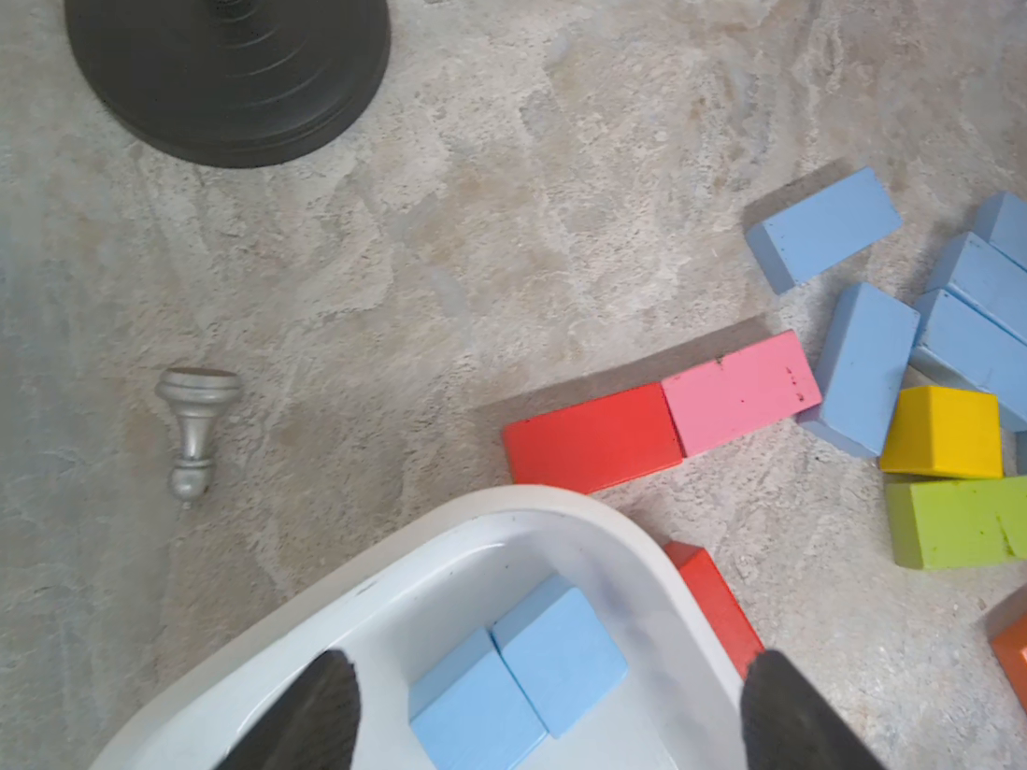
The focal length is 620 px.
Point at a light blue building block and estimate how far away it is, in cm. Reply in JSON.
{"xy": [477, 723], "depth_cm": 17.6}
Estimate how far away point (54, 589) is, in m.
0.190
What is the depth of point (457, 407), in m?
0.224
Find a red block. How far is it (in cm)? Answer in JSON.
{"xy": [601, 443], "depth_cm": 21.6}
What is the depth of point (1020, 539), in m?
0.237
